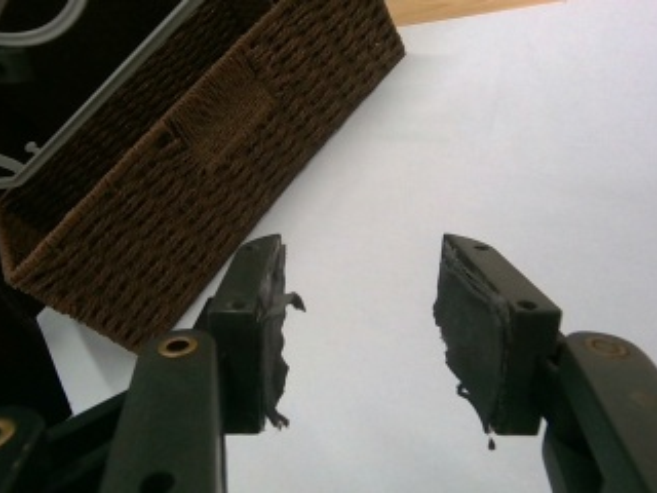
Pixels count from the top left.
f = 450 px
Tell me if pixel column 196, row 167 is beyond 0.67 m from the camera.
nope
